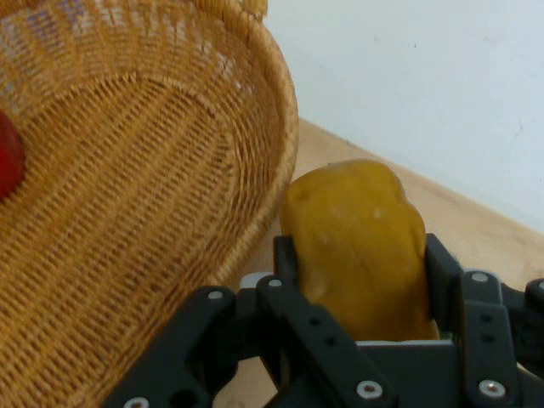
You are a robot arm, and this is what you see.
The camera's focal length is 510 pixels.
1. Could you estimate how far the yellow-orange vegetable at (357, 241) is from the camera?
about 17.1 centimetres
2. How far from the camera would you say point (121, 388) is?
about 10.3 centimetres
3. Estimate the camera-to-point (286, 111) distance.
about 28.6 centimetres
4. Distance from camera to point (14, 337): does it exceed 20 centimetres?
yes
